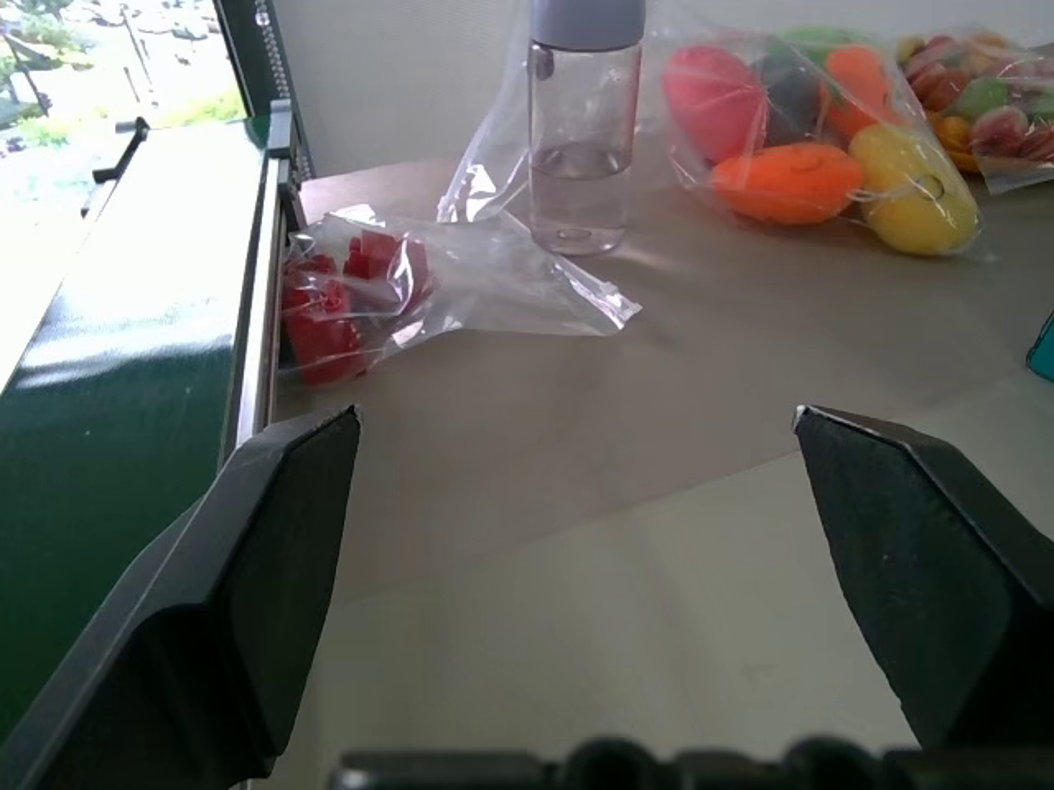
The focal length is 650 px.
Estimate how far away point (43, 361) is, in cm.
20.1
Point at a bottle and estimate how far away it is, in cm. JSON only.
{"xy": [587, 40], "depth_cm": 32.6}
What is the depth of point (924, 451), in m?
0.076
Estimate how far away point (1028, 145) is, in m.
0.423
